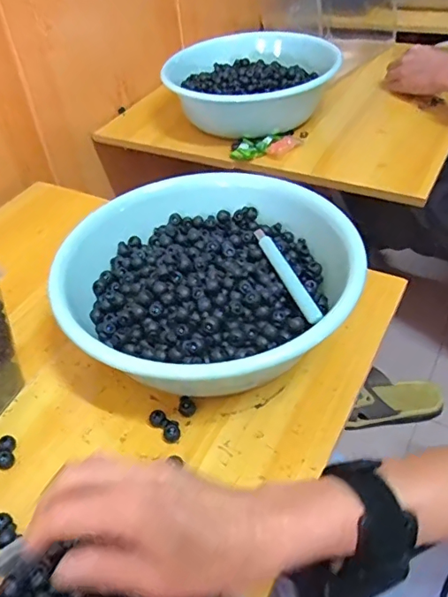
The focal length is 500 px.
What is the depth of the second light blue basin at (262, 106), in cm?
87.9
